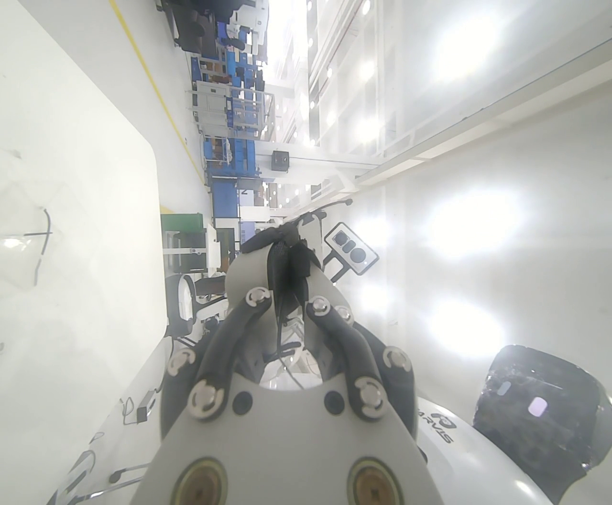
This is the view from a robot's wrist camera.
Seen from the camera, the point at <210, 39> lies further off than the table at pixel <71, 144> by about 3.10 metres.
Seen from the camera, the point at <214, 51> lies further off than the point at <530, 183> by about 1.16 metres.
Seen from the camera, the point at <149, 126> lies further off than the point at <146, 437> by about 0.43 metres.
